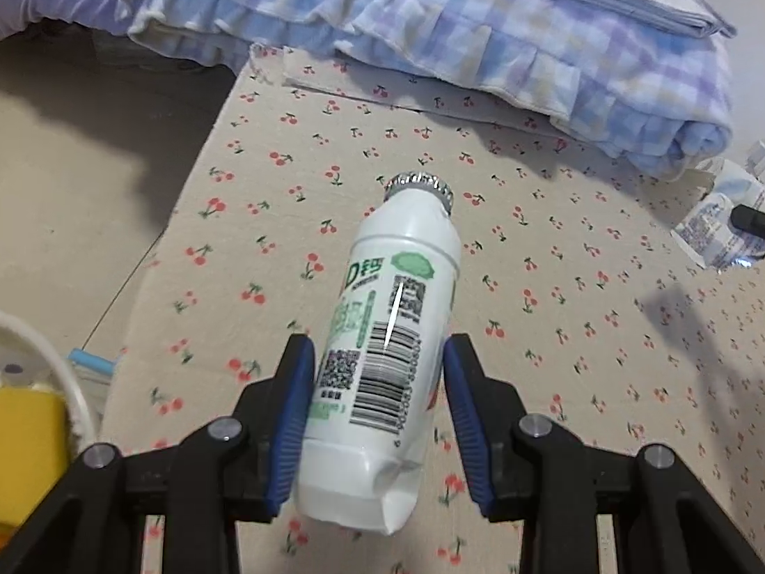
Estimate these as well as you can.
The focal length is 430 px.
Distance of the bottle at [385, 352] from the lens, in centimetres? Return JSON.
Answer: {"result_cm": 9.8}
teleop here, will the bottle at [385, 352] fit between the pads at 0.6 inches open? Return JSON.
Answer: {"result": false}
